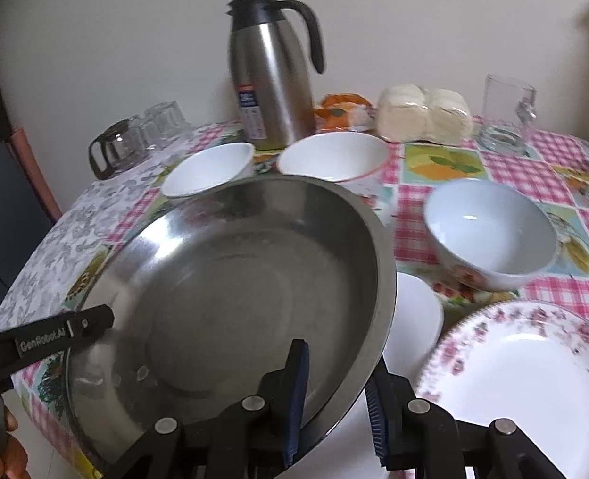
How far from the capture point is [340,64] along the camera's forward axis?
0.522m

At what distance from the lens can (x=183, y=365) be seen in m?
0.163

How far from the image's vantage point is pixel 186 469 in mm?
55

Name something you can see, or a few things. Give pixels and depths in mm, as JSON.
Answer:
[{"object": "plain white bowl", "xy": [209, 168], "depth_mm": 372}, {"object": "steel thermos jug", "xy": [270, 78], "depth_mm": 396}, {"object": "large steel plate", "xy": [242, 290], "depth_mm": 191}, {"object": "pale blue floral bowl", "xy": [492, 234], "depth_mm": 217}, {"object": "red-rimmed bowl", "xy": [331, 161], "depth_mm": 333}, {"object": "floral round plate", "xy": [525, 366], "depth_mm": 138}]

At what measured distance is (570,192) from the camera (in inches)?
10.17

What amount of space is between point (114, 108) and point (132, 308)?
2.757ft

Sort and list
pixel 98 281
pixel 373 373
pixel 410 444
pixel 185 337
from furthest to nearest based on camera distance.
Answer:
1. pixel 98 281
2. pixel 185 337
3. pixel 373 373
4. pixel 410 444

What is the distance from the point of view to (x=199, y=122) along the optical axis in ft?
2.314

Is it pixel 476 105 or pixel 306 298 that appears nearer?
pixel 306 298

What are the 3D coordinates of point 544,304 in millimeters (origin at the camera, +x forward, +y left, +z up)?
(146, -177, -41)

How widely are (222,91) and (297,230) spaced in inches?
23.24

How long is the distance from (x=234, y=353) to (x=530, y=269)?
21.8 cm

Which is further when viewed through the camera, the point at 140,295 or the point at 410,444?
the point at 140,295

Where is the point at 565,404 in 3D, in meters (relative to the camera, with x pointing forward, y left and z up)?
(0.107, -0.184, -0.109)

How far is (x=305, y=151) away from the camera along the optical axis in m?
0.321

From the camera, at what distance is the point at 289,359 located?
93mm

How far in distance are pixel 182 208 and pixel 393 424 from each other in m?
0.220

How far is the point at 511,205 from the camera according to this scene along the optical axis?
207 millimetres
